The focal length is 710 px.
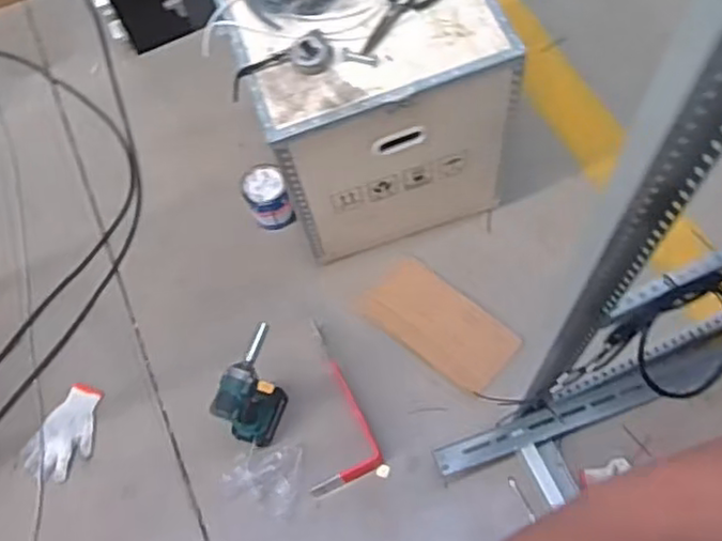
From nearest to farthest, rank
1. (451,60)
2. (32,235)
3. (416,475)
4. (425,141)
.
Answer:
(451,60) < (425,141) < (416,475) < (32,235)

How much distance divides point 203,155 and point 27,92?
0.586 m

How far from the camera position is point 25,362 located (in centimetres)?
169.0

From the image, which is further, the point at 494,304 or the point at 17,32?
the point at 17,32

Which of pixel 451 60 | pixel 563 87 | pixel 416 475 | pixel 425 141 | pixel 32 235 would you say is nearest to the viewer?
pixel 451 60

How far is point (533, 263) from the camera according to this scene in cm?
165.8

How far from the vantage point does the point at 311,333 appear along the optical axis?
1.600 metres

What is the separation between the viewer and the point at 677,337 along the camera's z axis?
1.628 meters

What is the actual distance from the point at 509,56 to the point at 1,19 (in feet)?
5.458

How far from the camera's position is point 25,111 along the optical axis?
6.586ft

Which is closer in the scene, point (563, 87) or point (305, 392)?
point (305, 392)

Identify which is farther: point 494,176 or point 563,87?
point 563,87

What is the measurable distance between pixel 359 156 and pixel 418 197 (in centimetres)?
23.7

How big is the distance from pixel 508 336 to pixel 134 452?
2.875 ft

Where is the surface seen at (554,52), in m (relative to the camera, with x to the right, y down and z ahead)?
(0.558, -0.627, 2.041)

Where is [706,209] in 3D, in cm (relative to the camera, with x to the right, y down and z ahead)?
(94.0, -16.7, 192.1)

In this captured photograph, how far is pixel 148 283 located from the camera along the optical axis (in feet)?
5.790

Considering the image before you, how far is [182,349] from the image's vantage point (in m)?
1.699

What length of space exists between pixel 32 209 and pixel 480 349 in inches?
47.35

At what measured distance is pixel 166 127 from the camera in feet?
6.340

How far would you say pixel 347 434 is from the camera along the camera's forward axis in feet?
5.154

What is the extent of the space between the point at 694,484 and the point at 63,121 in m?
1.984

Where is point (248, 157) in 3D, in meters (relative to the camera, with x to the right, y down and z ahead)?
(-0.295, -0.297, 1.879)
